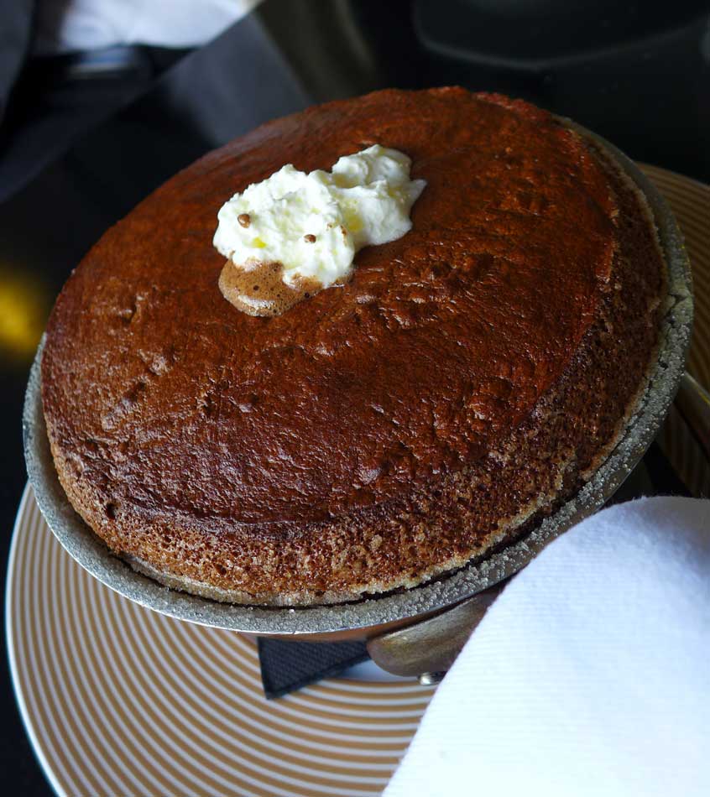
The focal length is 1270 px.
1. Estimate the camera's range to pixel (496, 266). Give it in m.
0.356
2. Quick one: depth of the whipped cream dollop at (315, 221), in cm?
35.6
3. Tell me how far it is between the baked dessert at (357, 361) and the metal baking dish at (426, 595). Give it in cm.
6.6
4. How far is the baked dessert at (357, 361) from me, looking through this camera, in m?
0.350
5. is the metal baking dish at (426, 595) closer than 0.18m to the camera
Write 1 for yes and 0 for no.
0
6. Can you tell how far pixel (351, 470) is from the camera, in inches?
13.3
